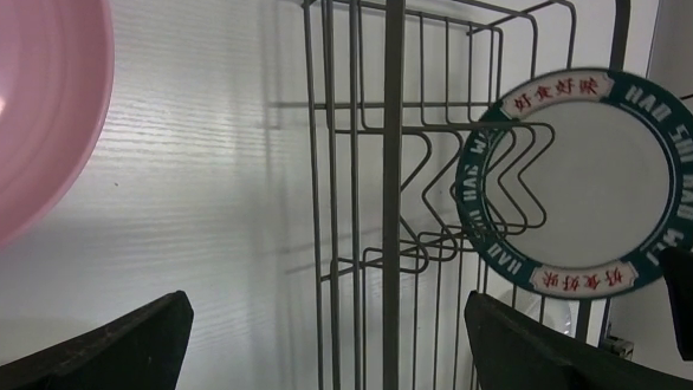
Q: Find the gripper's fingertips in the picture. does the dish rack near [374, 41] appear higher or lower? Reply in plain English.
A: In the picture, the dish rack near [374, 41] appears higher than the gripper's fingertips.
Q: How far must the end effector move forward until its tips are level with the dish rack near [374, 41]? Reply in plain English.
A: Something like 23.3 cm.
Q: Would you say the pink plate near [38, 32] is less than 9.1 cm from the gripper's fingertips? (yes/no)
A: No.
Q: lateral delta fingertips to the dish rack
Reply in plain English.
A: Close to 2.8 cm right.
